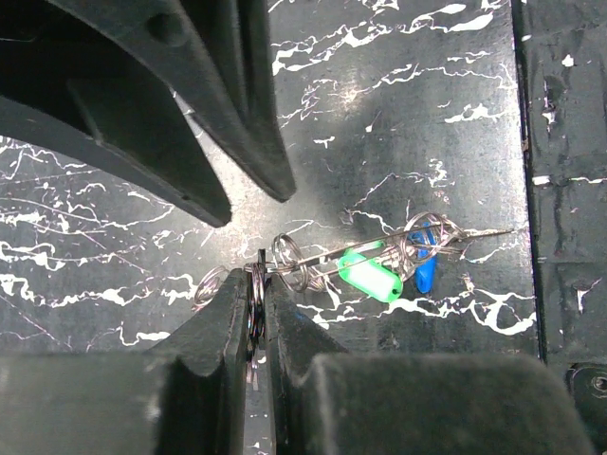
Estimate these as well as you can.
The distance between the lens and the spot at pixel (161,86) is 160 mm.
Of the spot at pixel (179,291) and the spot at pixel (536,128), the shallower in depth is the spot at pixel (536,128).
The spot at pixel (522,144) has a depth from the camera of 280 mm.
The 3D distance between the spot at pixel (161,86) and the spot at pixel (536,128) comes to 239 mm.
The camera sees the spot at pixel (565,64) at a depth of 278 mm.
